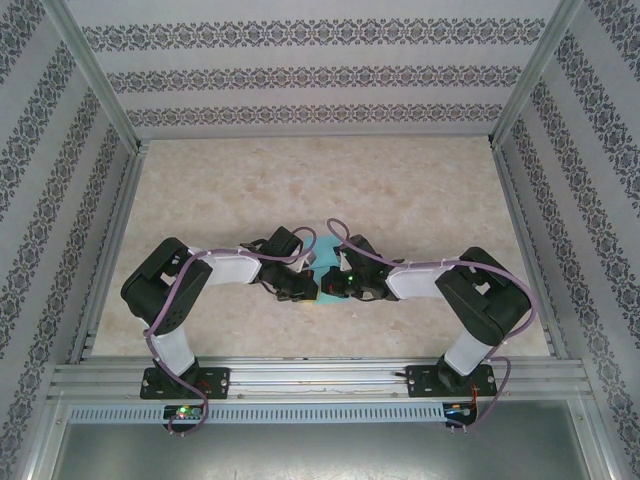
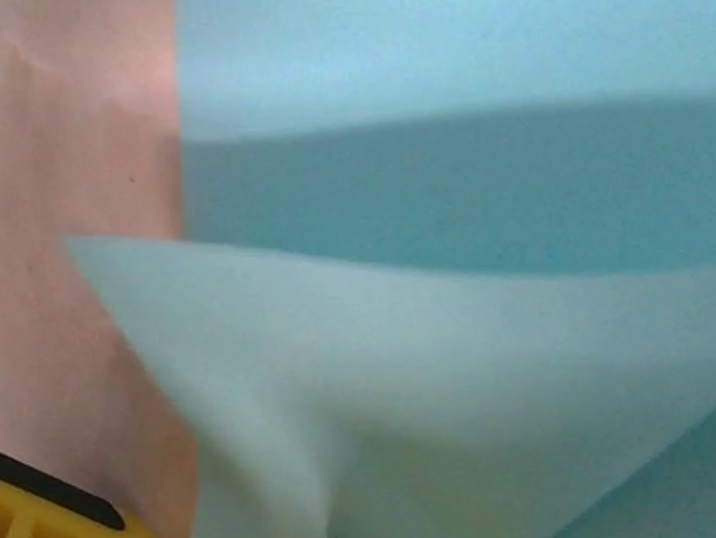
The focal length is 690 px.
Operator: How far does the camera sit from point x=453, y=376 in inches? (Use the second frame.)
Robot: 3.1 inches
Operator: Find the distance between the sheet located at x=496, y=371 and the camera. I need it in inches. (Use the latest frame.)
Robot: 3.0 inches
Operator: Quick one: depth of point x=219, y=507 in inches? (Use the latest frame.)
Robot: 4.2 inches
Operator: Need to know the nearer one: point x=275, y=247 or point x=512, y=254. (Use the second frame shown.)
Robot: point x=512, y=254
